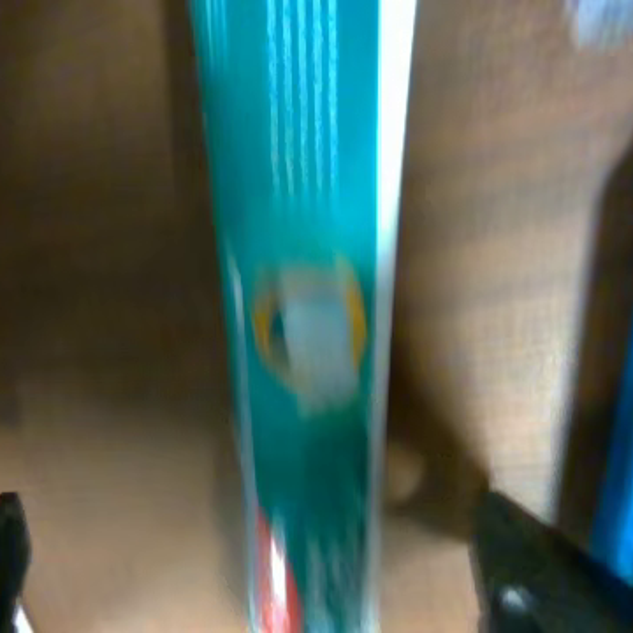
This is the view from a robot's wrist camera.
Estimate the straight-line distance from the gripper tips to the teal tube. roughly 0.071 m
